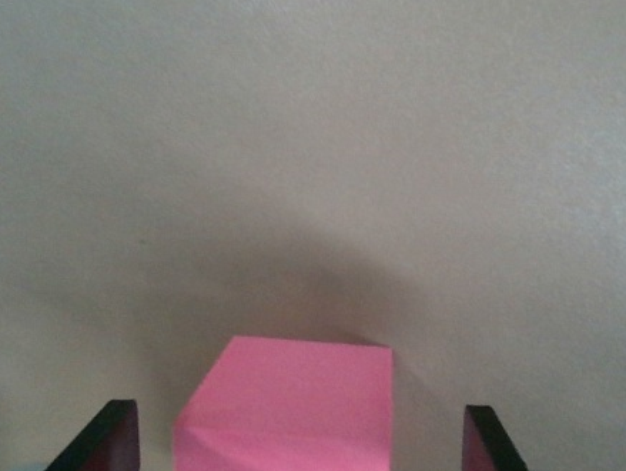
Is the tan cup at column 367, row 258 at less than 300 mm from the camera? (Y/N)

There isn't a tan cup in this view.

